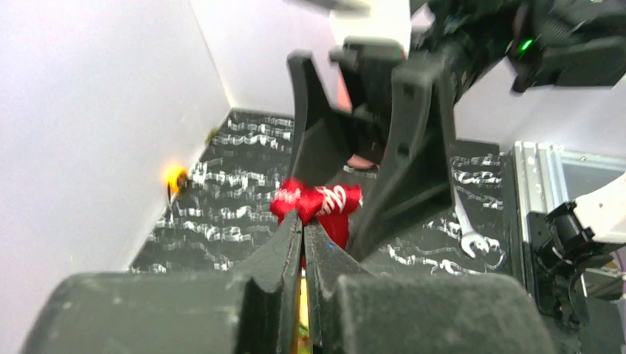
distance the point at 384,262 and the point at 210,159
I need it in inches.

17.9

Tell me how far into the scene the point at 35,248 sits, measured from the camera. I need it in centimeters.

47.3

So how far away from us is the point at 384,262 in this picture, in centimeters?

56.9

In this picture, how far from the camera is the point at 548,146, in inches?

27.1

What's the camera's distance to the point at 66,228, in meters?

0.511

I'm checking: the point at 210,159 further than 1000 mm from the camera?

no

